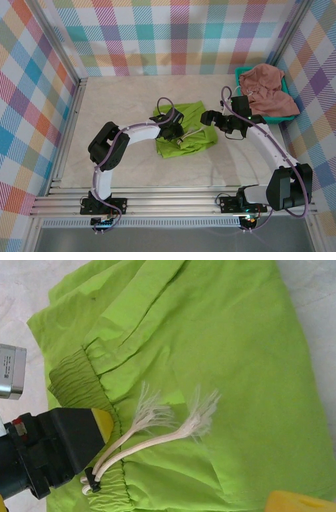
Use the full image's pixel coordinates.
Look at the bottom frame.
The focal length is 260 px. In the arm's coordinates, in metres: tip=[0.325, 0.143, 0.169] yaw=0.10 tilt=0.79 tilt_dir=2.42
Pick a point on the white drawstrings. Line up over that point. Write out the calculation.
White drawstrings: at (154, 441)
Spot straight below the gripper: (222, 468)
Error right in the image ≈ -0.053 m
Error up in the image ≈ 0.018 m
Image right, in the arm's axes = (cos(yaw), sin(yaw)) = (cos(0.10), sin(0.10)) = (0.995, 0.100)
Image up, in the arm's axes = (-sin(yaw), cos(yaw)) = (-0.100, 0.995)
Move = error right × image right + error up × image up = -0.053 × (0.995, 0.100) + 0.018 × (-0.100, 0.995) = (-0.055, 0.013) m
New position = tip + move = (0.325, 0.143) + (-0.055, 0.013) = (0.270, 0.156) m
Distance to move = √((-0.055)² + 0.013²) = 0.057 m
Lined up to begin with (within 0.02 m)? 0.057 ≥ 0.02, so no
